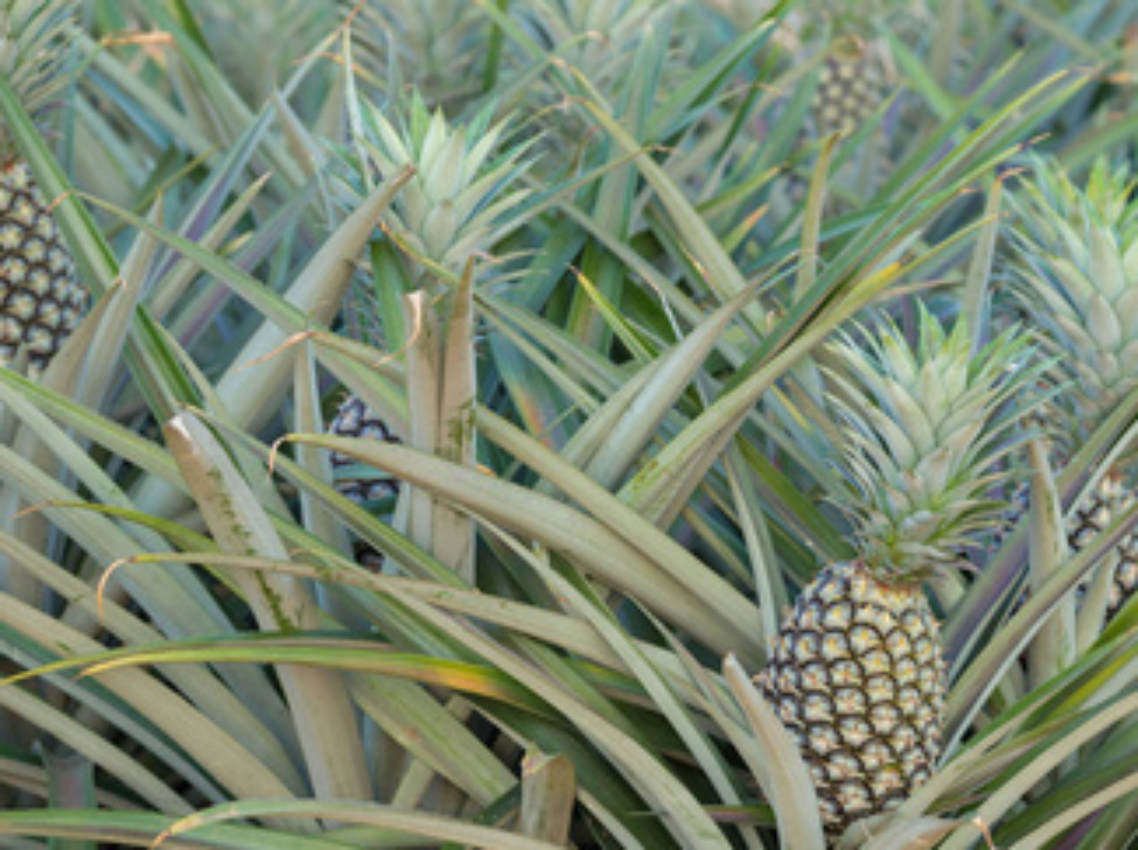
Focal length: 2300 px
Estimate the camera's range to the pineapple crown at (1104, 281). In feet, please. -> 5.4ft.
The point at (435, 358) and the pineapple crown at (1104, 281): distance? In feet, please. -> 1.6ft.
Estimate how far the point at (635, 407) lies from the point at (449, 785) in the physical scene. In feet, please. -> 1.0ft.
From where this photo was taken, how far away is the point at (446, 613)? In feet, please. -> 5.0ft.
Report the depth value at the point at (635, 407). In feet, please. -> 5.3ft.
What's the camera depth reading for the point at (449, 785)? In feet, please. -> 5.4ft.
